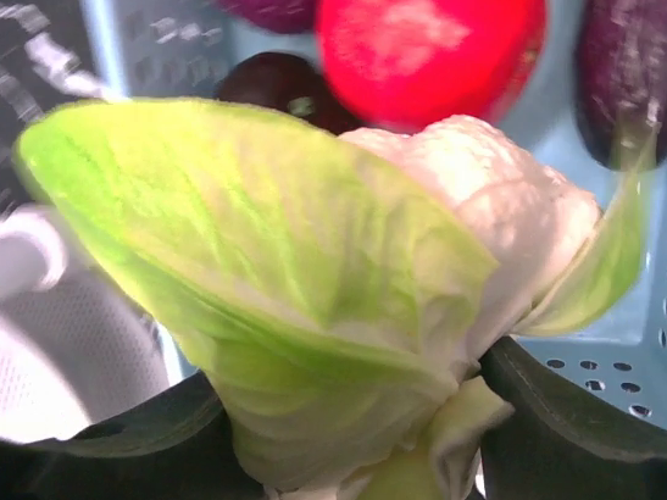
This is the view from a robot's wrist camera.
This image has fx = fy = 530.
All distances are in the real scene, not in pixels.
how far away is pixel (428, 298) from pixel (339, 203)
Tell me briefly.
Around 2.2 cm, point to point.
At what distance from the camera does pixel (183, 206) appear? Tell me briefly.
It's roughly 8.1 cm from the lens.
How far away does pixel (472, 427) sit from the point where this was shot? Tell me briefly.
Roughly 9.8 cm from the viewpoint.
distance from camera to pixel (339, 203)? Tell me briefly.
8.4 cm or so.
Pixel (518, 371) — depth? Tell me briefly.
That's 10.0 cm.
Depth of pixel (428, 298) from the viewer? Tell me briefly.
Pixel (428, 298) sits about 8.9 cm away.
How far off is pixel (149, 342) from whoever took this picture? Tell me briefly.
It's about 31.8 cm away.
